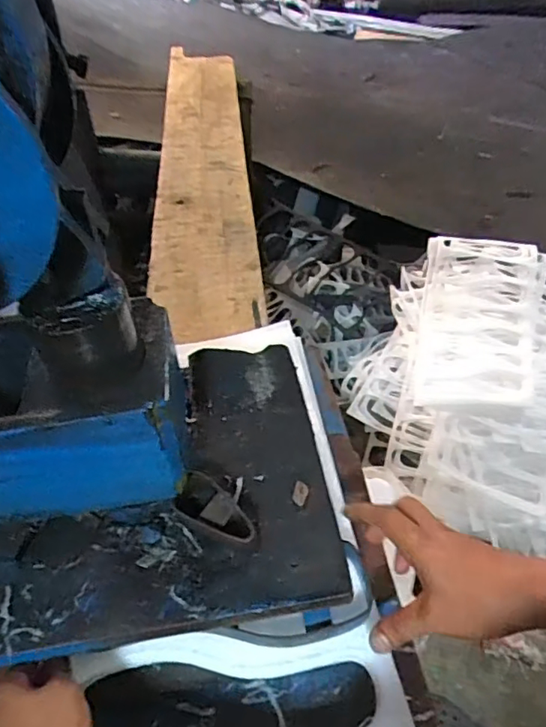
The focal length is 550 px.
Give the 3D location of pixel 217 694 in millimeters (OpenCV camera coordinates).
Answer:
(-48, 284, 469)

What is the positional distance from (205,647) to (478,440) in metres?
0.97

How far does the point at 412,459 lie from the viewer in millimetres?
1319

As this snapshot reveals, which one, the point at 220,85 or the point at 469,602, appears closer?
the point at 469,602

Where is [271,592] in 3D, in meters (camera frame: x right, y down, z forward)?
(-0.001, 0.167, 0.399)

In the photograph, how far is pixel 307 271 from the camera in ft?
5.26

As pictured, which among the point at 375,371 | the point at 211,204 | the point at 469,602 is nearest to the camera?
the point at 469,602

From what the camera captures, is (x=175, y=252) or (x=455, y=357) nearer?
(x=175, y=252)

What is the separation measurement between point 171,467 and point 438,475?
3.356ft

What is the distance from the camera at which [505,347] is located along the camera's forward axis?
4.472 feet

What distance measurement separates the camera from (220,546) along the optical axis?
0.42 metres

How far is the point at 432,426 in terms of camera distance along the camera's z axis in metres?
1.31

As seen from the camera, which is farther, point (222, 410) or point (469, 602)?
point (222, 410)

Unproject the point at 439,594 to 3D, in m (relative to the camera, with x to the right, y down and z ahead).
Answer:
(0.119, 0.165, 0.392)

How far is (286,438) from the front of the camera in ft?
1.59

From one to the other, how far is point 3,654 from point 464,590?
325 mm

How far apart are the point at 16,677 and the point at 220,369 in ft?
0.95

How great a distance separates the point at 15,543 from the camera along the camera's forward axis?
431mm

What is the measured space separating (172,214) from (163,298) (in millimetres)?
231

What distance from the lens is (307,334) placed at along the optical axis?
157.3 centimetres

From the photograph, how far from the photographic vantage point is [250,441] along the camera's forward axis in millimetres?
485

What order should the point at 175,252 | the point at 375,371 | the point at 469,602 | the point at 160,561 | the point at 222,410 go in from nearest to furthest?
the point at 469,602
the point at 160,561
the point at 222,410
the point at 175,252
the point at 375,371

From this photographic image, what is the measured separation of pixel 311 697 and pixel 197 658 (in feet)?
0.35
